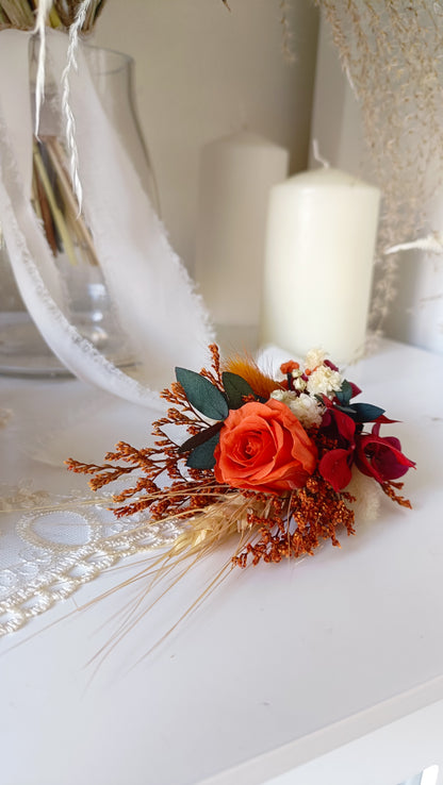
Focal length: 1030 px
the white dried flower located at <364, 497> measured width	1.4 cm.
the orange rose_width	3.5 cm.
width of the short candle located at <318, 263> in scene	6.3 cm.
